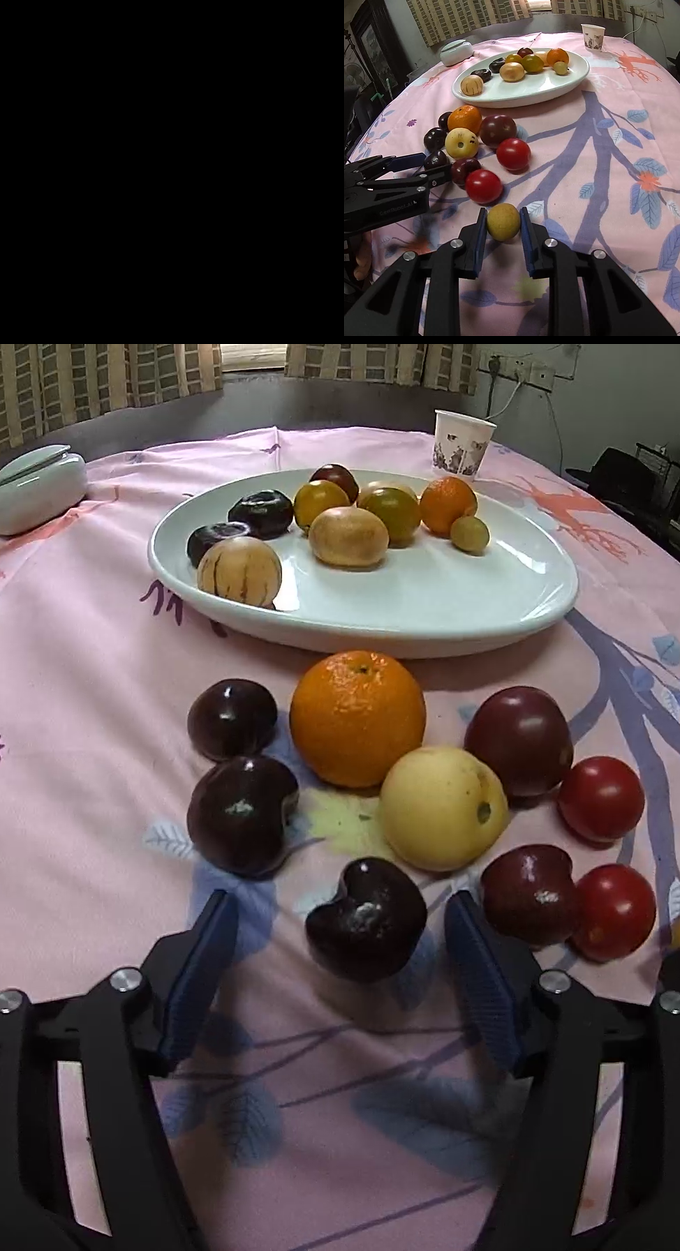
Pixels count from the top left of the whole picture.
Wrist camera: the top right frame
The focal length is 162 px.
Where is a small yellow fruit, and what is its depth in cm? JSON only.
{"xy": [503, 222], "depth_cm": 10.4}
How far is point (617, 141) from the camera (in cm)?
14.7
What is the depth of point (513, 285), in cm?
9.7
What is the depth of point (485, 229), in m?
0.102
